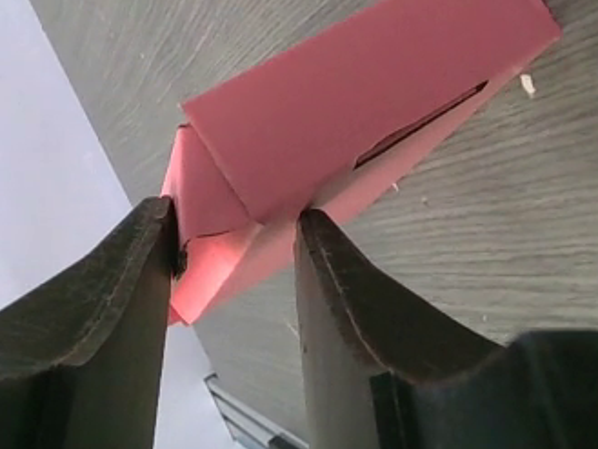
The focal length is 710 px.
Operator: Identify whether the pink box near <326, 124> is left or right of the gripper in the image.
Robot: Right.
